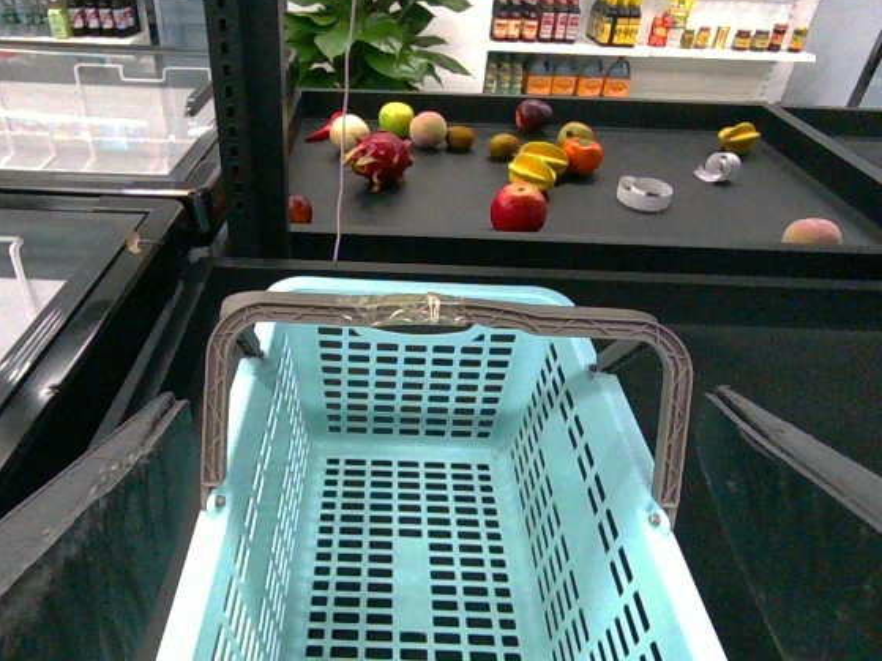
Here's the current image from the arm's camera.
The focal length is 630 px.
The lateral shift required before the jaws line up with the taped handle is 87 millimetres left.
The taped handle sits 372 millimetres from the camera.
